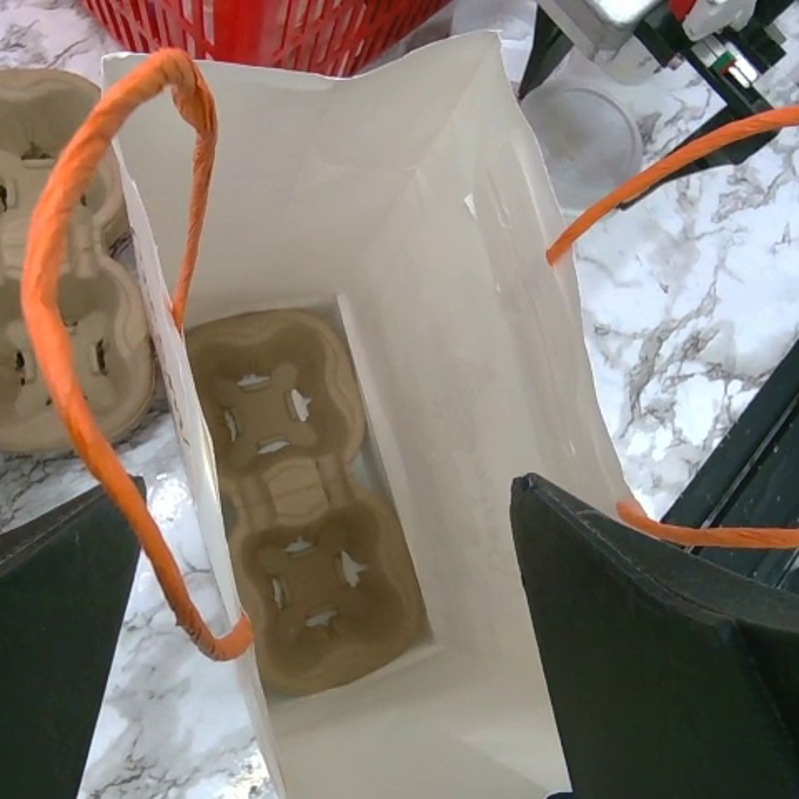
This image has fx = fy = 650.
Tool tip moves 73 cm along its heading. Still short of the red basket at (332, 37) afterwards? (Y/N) N
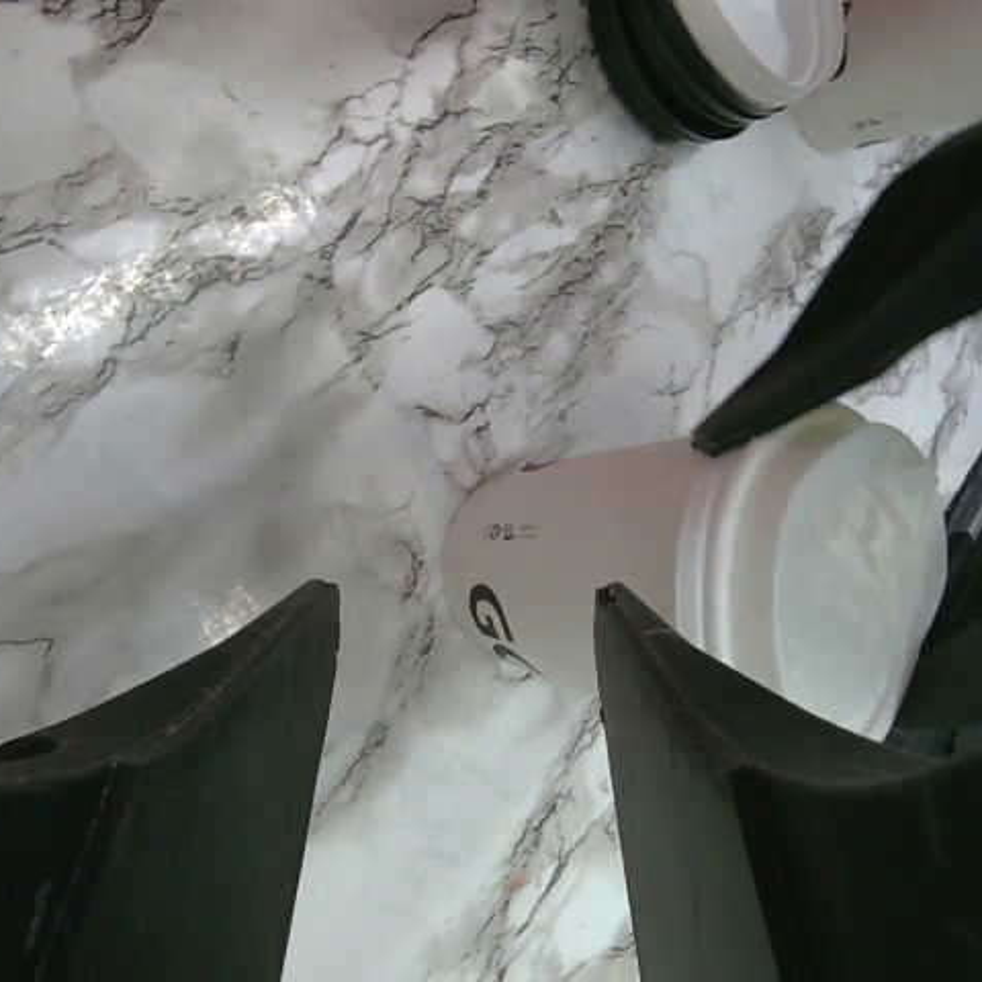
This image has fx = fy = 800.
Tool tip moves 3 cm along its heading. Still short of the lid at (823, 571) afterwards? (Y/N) N
